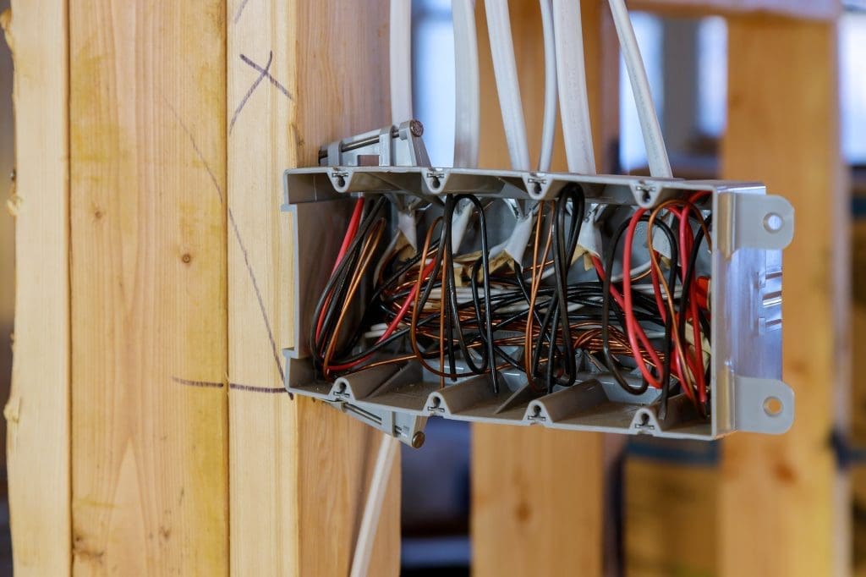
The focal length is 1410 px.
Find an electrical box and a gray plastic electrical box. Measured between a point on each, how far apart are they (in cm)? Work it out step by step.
Electrical box: pixel (525, 294), depth ≈ 57.7 cm
Gray plastic electrical box: pixel (600, 393), depth ≈ 57.4 cm
Difference across the image ≈ 5.1 cm
Depth difference = 57.7 - 57.4 = 0.3 cm
Straight-line distance = sqrt(difference across the image^2 + depth difference^2) = sqrt(5.1^2 + 0.3^2) = 5.1 cm
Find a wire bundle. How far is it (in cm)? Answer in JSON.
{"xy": [524, 299], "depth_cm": 58.7}
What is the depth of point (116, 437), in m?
0.633
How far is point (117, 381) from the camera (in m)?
0.631
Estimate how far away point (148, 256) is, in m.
0.623
